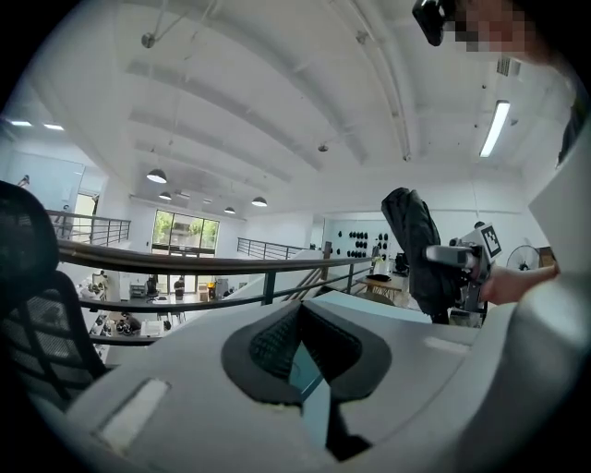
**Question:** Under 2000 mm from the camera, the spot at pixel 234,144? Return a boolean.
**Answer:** false

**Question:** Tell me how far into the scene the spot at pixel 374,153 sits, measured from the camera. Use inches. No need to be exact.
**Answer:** around 125 in

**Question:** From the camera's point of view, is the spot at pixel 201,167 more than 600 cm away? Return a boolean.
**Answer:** false

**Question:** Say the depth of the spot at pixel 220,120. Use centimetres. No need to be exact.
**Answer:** around 255 cm

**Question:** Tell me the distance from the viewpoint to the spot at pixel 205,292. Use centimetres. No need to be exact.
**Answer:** around 573 cm

